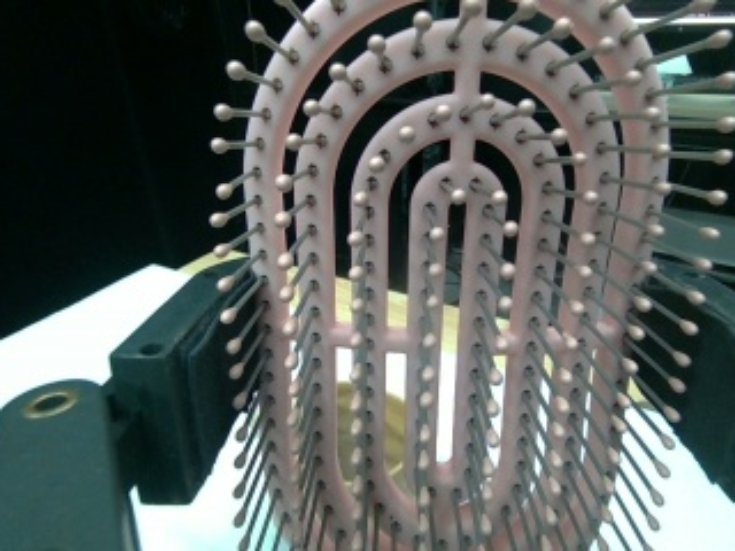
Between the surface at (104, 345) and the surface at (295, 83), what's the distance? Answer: 0.45 metres
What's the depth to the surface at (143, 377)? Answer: 0.07 metres
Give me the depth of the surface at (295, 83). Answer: 0.08 metres
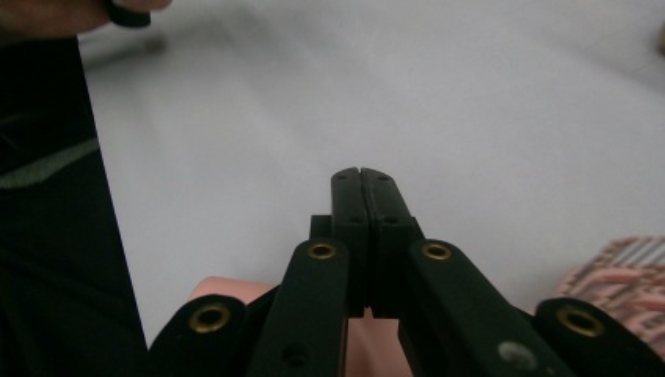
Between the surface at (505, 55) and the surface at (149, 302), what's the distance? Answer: 0.23 metres
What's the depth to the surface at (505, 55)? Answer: 0.21 metres
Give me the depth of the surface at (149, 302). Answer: 0.13 metres
